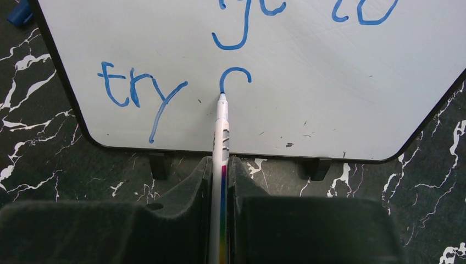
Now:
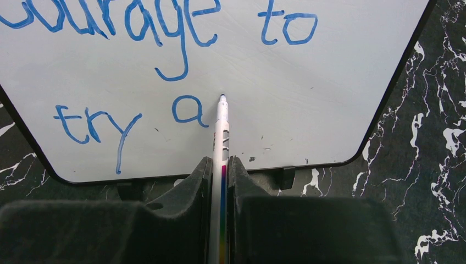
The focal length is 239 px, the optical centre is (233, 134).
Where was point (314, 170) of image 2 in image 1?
[345, 165]
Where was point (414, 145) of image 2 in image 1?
[453, 153]
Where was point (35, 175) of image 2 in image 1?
[66, 135]
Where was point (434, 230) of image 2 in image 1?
[462, 243]
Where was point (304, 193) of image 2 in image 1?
[333, 187]
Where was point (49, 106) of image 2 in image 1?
[95, 62]
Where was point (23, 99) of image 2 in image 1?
[71, 51]
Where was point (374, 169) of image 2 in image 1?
[408, 172]
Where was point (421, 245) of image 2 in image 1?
[447, 256]
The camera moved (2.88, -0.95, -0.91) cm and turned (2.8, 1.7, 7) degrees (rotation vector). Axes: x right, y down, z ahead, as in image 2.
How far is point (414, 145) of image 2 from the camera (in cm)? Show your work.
Same point in image 1: (453, 153)
Lens distortion: small
Without the rotation = (453, 153) rotated by (-2.8, -1.7, -7) degrees = (442, 138)
Disparity in x = 442 - 414 = 28 px
Pixels from centre = 442 - 233 = 209 px
Depth = (focal length × move right - pixels from centre × move ahead) / disparity = (239 × 2.88 - 209 × (-0.91)) / 28 = (688.32 - (-190.19)) / 28 = 878.51 / 28 = 31.4 cm
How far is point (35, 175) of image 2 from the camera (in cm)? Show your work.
Same point in image 1: (66, 135)
Lens distortion: small
Without the rotation = (66, 135) rotated by (-2.8, -1.7, -7) degrees = (57, 168)
Disparity in x = 57 - 35 = 22 px
Pixels from centre = 57 - 233 = -176 px
Depth = (focal length × move right - pixels from centre × move ahead) / disparity = (239 × 2.88 - (-176) × (-0.91)) / 22 = (688.32 - 160.16) / 22 = 528.16 / 22 = 24.0 cm
